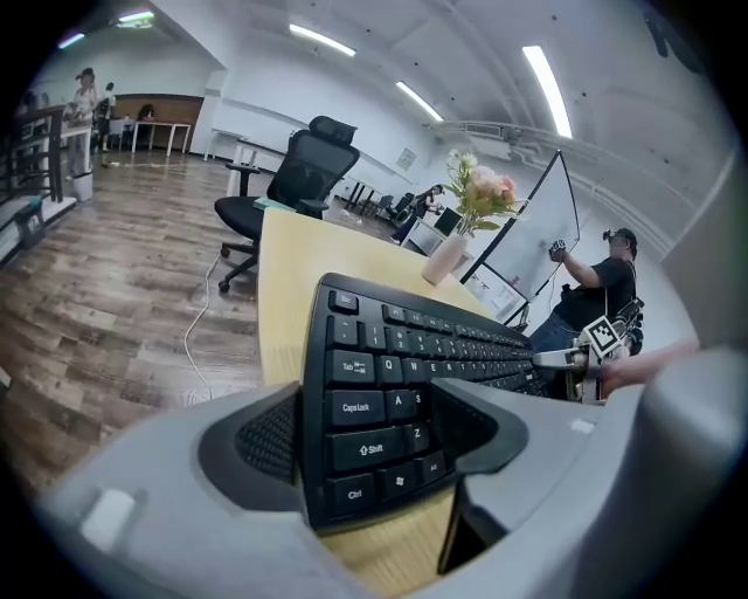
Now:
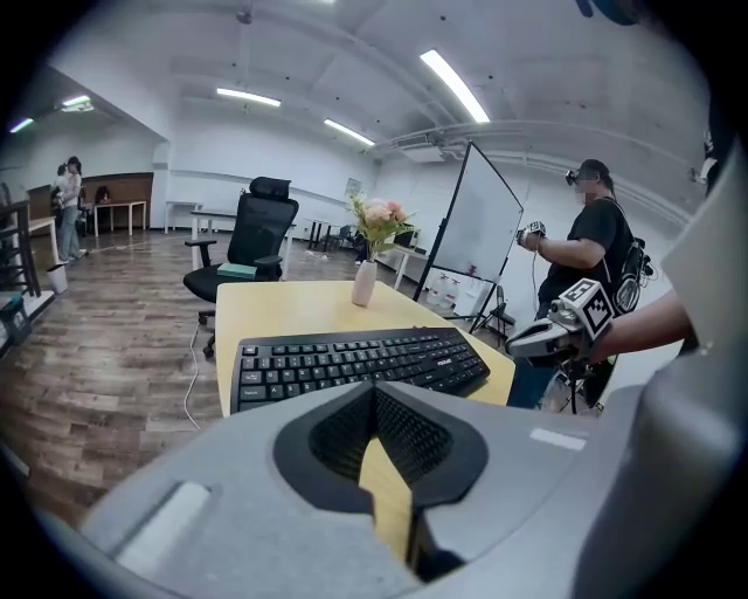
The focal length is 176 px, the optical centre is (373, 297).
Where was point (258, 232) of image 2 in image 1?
[306, 174]
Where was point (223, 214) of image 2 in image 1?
[271, 149]
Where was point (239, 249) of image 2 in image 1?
[281, 187]
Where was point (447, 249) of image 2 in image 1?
[501, 251]
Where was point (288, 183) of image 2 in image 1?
[353, 129]
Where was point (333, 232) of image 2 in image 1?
[374, 198]
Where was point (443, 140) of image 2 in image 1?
[515, 140]
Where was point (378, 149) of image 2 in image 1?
[443, 127]
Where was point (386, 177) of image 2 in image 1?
[443, 158]
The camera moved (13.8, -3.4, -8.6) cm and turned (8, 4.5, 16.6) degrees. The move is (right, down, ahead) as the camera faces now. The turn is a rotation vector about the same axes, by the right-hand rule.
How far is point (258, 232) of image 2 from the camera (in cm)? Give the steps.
In image 1: (306, 174)
Lens distortion: too large to triangulate
Depth: about 116.9 cm
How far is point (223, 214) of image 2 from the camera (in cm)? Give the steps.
In image 1: (271, 149)
Lens distortion: too large to triangulate
Depth: about 148.6 cm
